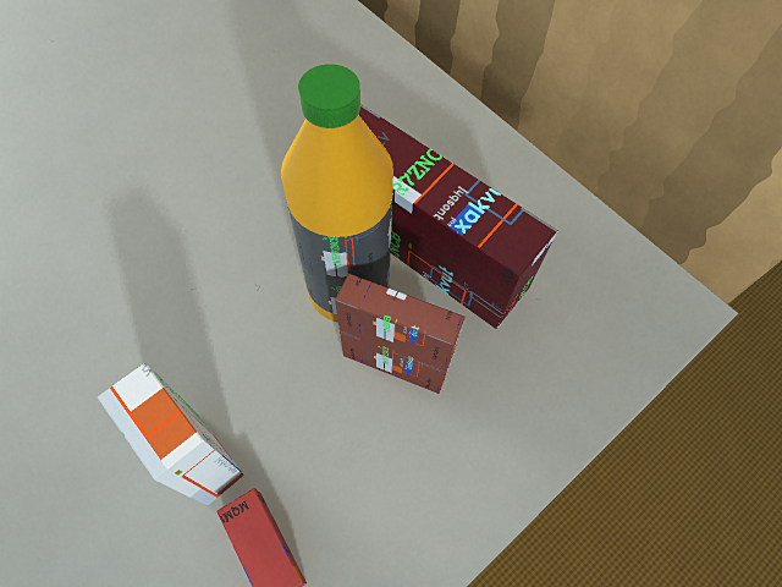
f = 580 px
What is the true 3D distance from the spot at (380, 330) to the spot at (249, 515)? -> 14.2 cm
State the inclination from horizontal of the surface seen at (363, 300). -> 0°
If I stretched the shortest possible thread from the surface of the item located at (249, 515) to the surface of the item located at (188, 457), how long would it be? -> 1.3 cm
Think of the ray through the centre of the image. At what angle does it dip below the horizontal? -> 63°
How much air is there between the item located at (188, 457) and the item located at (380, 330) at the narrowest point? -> 10.7 cm
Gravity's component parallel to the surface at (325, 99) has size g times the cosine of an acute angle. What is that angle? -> 90°
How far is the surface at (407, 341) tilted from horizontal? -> 90°
